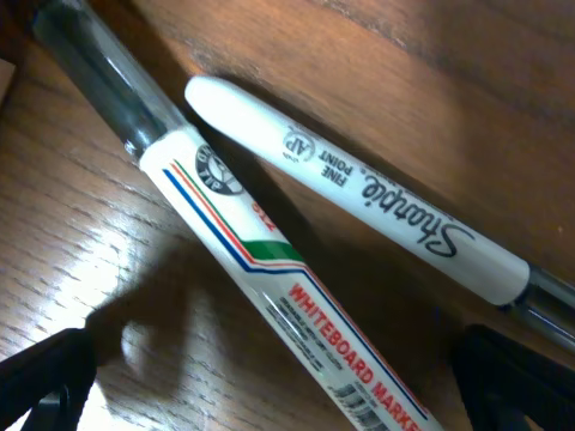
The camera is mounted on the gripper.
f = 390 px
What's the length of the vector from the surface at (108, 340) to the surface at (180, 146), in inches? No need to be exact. About 2 inches.
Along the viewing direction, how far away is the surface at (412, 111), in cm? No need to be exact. The camera is 10 centimetres from the surface at (412, 111).
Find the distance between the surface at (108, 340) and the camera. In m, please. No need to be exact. The camera is 0.10 metres from the surface at (108, 340).
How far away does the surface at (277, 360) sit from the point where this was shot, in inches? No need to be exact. The camera is 4 inches from the surface at (277, 360).
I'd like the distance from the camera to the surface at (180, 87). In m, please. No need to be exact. It's 0.09 metres away.
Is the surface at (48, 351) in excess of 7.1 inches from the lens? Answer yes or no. no
